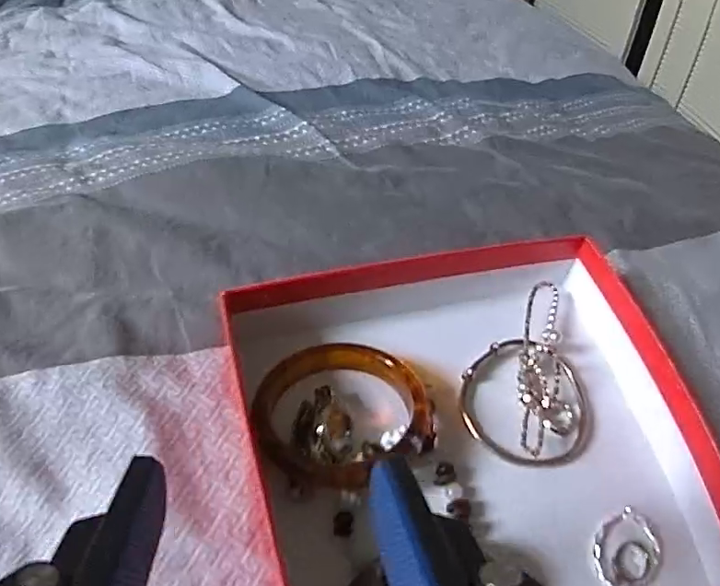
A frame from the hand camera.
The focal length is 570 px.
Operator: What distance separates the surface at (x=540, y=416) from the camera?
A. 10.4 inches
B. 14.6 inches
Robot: A
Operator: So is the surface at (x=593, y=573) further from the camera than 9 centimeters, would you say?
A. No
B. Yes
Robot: B
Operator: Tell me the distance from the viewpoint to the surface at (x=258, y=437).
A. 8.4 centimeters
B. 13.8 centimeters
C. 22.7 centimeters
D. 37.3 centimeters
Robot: C
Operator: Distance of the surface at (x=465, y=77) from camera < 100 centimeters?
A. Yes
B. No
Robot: A
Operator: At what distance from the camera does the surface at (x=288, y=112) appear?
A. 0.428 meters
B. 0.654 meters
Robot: A
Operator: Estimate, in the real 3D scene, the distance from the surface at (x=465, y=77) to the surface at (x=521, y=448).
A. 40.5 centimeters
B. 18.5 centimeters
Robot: A
